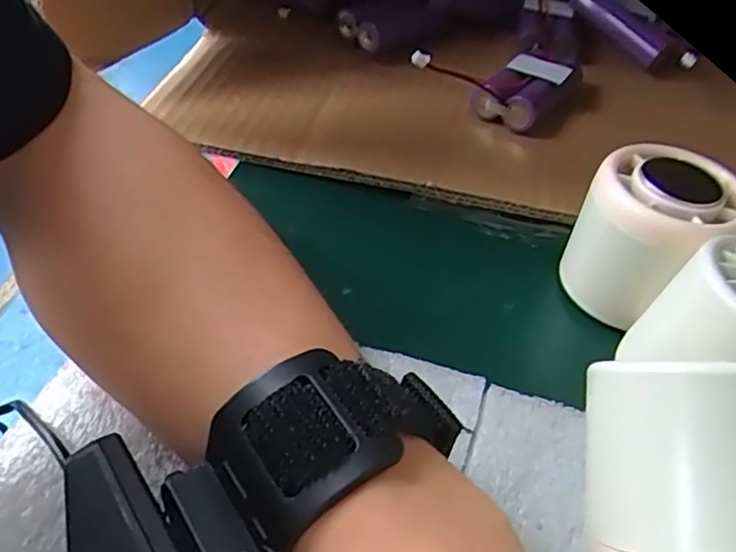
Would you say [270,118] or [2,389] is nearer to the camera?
[270,118]

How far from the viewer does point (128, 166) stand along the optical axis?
0.208 metres

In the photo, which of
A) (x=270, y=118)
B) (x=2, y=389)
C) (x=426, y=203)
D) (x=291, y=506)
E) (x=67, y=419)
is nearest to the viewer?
(x=291, y=506)

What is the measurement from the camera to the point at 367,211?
310 mm

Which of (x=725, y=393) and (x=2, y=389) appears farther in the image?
(x=2, y=389)

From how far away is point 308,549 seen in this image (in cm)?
13.2

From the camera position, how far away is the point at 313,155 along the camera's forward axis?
1.009ft

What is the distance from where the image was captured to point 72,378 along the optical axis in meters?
0.217

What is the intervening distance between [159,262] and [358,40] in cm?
23.7

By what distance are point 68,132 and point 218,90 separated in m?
0.141

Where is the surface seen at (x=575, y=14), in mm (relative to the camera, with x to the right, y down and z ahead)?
(127, -161, 395)

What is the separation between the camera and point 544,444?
207mm

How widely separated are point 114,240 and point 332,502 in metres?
0.100

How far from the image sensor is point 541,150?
32.3 cm

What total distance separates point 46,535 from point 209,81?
0.246 m

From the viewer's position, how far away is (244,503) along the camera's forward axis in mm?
146

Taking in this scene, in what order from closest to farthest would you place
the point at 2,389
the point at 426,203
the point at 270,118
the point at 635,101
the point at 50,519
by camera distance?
the point at 50,519, the point at 426,203, the point at 270,118, the point at 635,101, the point at 2,389

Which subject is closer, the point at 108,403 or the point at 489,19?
the point at 108,403

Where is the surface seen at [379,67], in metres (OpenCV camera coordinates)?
(0.007, -0.119, 0.365)

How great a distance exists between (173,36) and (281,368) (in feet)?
1.010

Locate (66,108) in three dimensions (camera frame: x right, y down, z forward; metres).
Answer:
(-0.102, -0.056, 0.217)

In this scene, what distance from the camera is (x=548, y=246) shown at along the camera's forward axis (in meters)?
0.286

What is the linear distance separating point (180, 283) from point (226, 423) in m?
0.048
